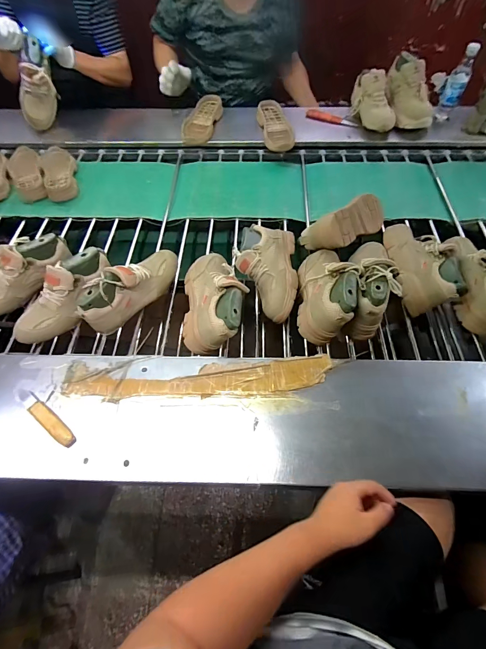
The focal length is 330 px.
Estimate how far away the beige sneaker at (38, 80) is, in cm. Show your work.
Edge pixels: (37, 39), (37, 132)
Actual span across the line of sight ≈ 32.5 cm
Apparent span = 132 − 39 = 93 px
Depth = focal length × actual span ÷ apparent span = 330 × 32.5 ÷ 93 = 115.3 cm
